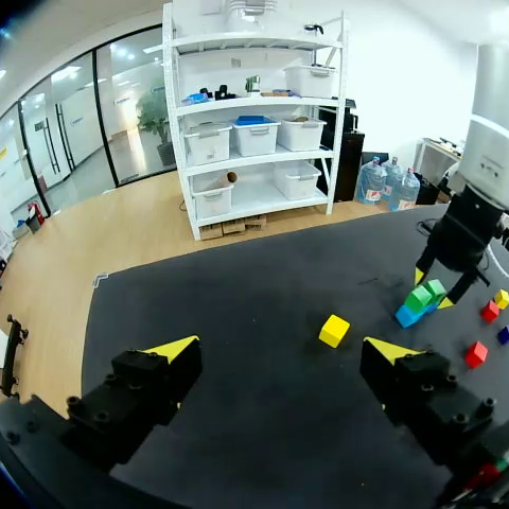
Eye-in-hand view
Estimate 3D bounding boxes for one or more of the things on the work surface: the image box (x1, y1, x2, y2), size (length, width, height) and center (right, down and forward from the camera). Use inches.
1. yellow cube: [319, 315, 350, 348], [1.3, 1.2, 1.2], [4.3, 4.4, 11.2] in
2. light blue block: [396, 305, 425, 328], [1.6, 0.8, 1.2], [9.4, 4.0, 11.1] in

